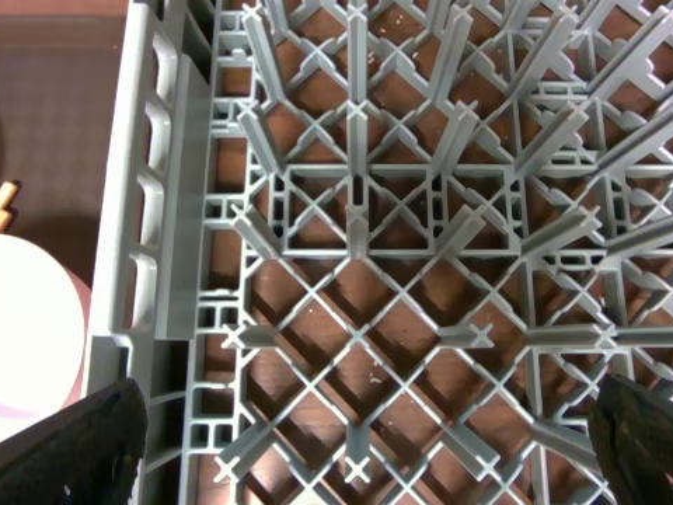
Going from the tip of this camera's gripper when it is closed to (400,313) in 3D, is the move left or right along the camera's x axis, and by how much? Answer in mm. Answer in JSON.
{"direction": "right", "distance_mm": 35}

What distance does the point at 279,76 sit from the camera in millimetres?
280

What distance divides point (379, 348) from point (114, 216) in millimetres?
163

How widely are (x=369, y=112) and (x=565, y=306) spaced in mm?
174

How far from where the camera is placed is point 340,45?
1.016 ft

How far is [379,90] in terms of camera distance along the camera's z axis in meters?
0.310

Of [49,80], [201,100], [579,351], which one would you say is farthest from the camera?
[49,80]

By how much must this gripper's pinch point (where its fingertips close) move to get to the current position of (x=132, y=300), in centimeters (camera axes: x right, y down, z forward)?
(-10.6, -1.0, 13.6)

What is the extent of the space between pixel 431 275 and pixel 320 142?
0.113m

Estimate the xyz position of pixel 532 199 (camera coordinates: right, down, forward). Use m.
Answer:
(0.126, -0.034, 0.286)

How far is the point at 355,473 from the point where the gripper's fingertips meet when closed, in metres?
0.150

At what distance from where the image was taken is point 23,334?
288mm

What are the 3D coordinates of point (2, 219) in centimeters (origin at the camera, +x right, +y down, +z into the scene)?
(-21.5, -2.1, 30.2)

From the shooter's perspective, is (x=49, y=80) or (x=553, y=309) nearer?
(x=553, y=309)

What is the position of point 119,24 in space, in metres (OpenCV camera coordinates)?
(-0.152, -0.161, 0.326)

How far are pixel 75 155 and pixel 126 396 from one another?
0.276 metres

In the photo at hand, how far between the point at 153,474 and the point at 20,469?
0.665 ft

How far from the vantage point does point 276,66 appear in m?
0.268

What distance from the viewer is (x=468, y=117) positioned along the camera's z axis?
21.0 centimetres

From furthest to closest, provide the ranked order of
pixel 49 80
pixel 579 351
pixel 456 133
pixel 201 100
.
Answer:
pixel 49 80 → pixel 201 100 → pixel 579 351 → pixel 456 133

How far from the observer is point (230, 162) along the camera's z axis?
30.5 centimetres

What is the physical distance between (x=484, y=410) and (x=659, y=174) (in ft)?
0.617

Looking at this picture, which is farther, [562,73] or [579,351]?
[562,73]

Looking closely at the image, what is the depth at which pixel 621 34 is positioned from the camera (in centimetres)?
30.5

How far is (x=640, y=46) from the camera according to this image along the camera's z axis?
0.789 feet

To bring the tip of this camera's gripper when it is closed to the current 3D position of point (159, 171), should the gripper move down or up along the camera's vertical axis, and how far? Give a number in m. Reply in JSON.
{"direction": "up", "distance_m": 0.076}

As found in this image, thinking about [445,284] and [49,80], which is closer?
[445,284]
